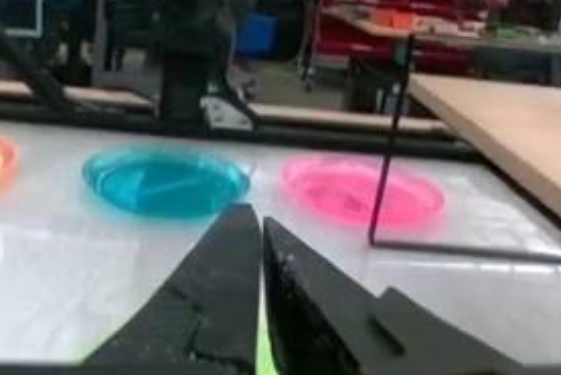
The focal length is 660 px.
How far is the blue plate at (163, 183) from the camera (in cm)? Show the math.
Actual size ≈ 14.8 cm
Opposite edges: (88, 183), (248, 183)
Apparent size = 248 - 88 = 160 px
Depth = focal length · actual size / apparent size = 660 · 14.8 / 160 = 61.0 cm
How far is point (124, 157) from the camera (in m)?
0.64
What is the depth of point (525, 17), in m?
3.25
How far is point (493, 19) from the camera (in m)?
3.17
